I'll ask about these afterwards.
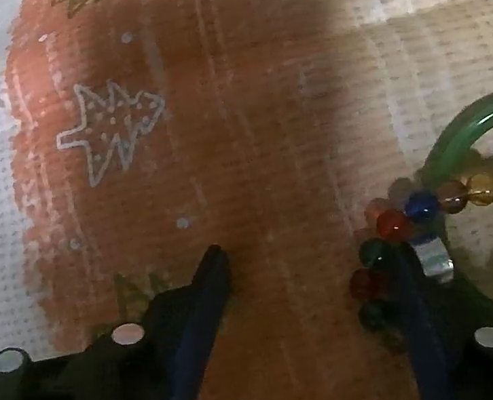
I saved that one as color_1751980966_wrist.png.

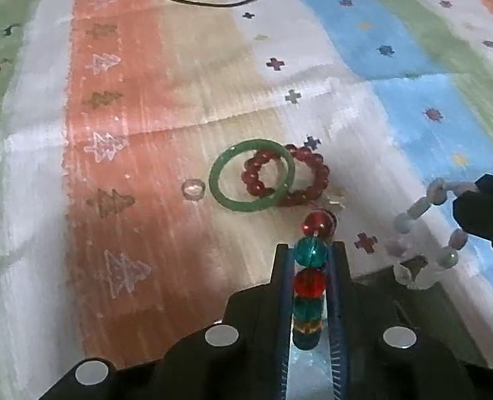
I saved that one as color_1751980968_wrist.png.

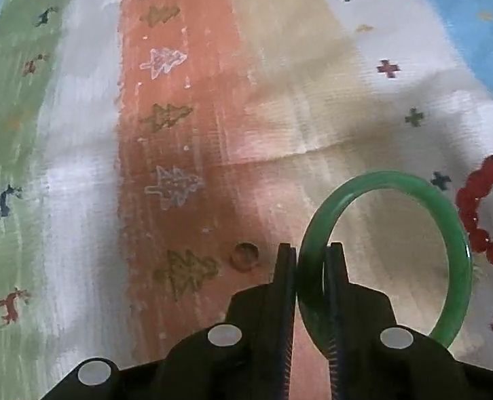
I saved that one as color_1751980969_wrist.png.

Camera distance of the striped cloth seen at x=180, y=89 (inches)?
The camera is separated from the striped cloth seen at x=180, y=89 by 13.2 inches.
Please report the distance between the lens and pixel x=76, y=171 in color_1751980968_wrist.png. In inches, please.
Pixel x=76, y=171 in color_1751980968_wrist.png has a depth from the camera of 13.8 inches.
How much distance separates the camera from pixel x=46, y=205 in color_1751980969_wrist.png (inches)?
The camera depth at pixel x=46, y=205 in color_1751980969_wrist.png is 11.5 inches.
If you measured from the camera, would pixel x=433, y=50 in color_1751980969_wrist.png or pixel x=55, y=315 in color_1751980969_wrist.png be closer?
Weighing pixel x=433, y=50 in color_1751980969_wrist.png against pixel x=55, y=315 in color_1751980969_wrist.png for camera distance, the nearer is pixel x=55, y=315 in color_1751980969_wrist.png.
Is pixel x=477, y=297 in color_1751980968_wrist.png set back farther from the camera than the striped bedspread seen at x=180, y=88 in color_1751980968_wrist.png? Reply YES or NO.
NO
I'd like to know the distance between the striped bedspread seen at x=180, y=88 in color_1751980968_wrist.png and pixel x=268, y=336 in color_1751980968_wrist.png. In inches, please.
Taking depth into account, the striped bedspread seen at x=180, y=88 in color_1751980968_wrist.png and pixel x=268, y=336 in color_1751980968_wrist.png are 14.4 inches apart.
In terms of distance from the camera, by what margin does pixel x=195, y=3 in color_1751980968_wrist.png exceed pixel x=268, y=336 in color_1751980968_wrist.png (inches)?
From the camera, pixel x=195, y=3 in color_1751980968_wrist.png is more distant than pixel x=268, y=336 in color_1751980968_wrist.png by 16.6 inches.
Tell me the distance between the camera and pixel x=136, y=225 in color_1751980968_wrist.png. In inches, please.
From the lens, pixel x=136, y=225 in color_1751980968_wrist.png is about 12.7 inches away.
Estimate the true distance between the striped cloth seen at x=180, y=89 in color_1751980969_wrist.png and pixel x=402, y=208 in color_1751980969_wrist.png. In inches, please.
The distance from the striped cloth seen at x=180, y=89 in color_1751980969_wrist.png to pixel x=402, y=208 in color_1751980969_wrist.png is 7.9 inches.
